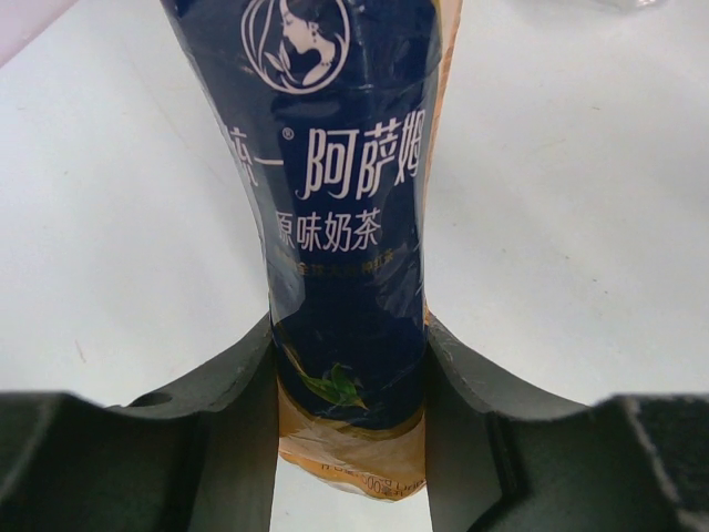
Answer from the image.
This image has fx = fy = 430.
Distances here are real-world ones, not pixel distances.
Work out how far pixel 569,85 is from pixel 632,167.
I get 0.080 m.
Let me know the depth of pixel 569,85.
Estimated at 0.329 m.
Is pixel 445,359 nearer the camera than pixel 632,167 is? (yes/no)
Yes.
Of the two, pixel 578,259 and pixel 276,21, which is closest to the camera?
Pixel 276,21 sits closer.
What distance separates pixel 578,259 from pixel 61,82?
Best guess: 0.566 m.
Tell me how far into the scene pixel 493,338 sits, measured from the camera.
Depth: 0.305 m.
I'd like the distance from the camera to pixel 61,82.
Around 0.489 m.
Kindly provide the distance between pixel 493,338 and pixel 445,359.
About 0.218 m, straight-line.
